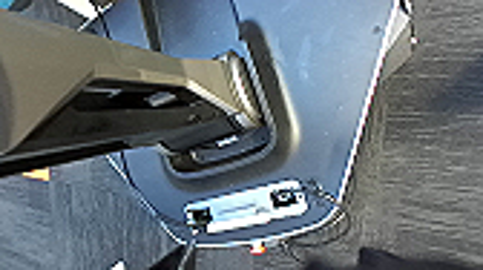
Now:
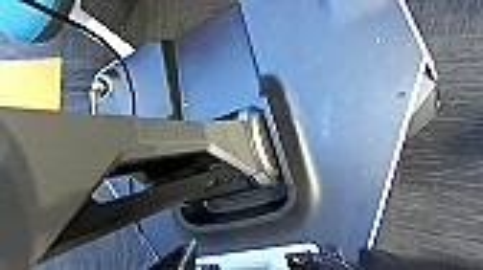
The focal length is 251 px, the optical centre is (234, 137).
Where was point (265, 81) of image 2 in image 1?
[245, 27]
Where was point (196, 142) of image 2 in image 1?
[174, 73]
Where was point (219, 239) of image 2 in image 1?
[207, 184]
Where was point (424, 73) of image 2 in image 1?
[398, 7]
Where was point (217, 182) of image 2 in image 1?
[197, 117]
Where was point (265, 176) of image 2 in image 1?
[248, 118]
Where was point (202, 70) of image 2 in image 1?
[182, 22]
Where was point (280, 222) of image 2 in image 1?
[263, 162]
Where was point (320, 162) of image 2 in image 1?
[300, 103]
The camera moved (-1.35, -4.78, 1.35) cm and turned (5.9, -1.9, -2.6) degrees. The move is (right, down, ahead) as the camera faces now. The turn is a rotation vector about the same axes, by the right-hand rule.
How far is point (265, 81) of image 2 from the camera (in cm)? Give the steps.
Same point in image 1: (245, 27)
Lens distortion: small
Corrected for the turn = (245, 27) rotated by (-5.9, 1.9, 2.6) degrees = (257, 57)
Disparity in y = 57 - 81 = -24 px
Pixels from centre = 57 - 137 = -80 px
Depth = (focal length * move down - pixels from centre * move ahead) / disparity = (251 * (-4.78) - (-80) * 1.35) / (-24) = (-1199.78 - (-108)) / (-24) = -1091.78 / (-24) = 45.5 cm
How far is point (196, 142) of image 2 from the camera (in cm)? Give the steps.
Same point in image 1: (174, 73)
Lens distortion: small
Corrected for the turn = (174, 73) rotated by (-5.9, 1.9, 2.6) degrees = (186, 98)
Disparity in y = 98 - 142 = -44 px
Pixels from centre = 98 - 137 = -39 px
Depth = (focal length * move down - pixels from centre * move ahead) / disparity = (251 * (-4.78) - (-39) * 1.35) / (-44) = (-1199.78 - (-52.65)) / (-44) = -1147.13 / (-44) = 26.1 cm
